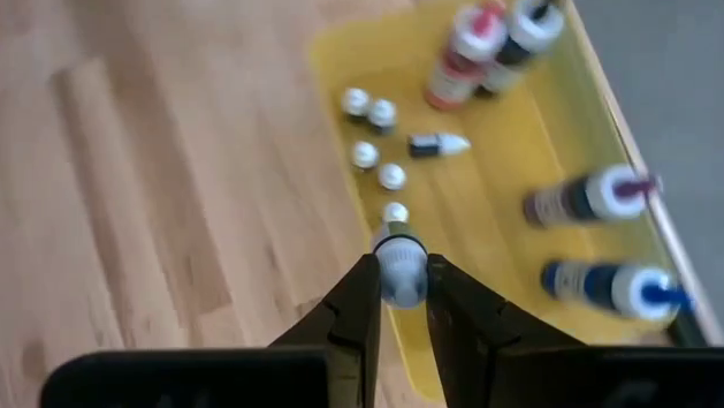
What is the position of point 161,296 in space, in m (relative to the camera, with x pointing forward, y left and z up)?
(0.301, 0.162, -0.075)

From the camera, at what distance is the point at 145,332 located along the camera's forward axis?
0.30m

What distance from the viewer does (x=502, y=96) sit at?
12.76 inches

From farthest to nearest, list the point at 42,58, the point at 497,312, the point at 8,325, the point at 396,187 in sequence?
the point at 42,58, the point at 8,325, the point at 396,187, the point at 497,312

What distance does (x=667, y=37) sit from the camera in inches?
14.06

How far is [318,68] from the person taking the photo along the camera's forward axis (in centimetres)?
32.7

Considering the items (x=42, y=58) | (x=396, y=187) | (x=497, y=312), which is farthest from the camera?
(x=42, y=58)

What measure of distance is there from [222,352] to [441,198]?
0.945ft

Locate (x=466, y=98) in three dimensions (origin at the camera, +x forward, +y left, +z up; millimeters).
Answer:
(323, -91, 92)

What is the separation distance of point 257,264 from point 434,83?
0.666 feet

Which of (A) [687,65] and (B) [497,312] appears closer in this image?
(B) [497,312]

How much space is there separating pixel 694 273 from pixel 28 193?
1.838 ft

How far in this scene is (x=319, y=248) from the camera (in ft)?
1.02

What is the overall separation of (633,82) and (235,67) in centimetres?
36.6

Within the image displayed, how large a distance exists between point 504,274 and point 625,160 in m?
0.12

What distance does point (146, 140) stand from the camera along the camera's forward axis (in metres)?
0.32

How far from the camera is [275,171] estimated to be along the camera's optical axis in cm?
31.7

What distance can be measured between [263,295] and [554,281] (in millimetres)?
232

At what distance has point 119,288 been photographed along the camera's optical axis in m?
0.30

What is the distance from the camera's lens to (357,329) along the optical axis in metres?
0.06

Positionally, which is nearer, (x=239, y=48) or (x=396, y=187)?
(x=396, y=187)

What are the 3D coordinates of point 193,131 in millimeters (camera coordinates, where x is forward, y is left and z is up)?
(318, 143, 61)

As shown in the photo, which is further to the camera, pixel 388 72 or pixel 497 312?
pixel 388 72
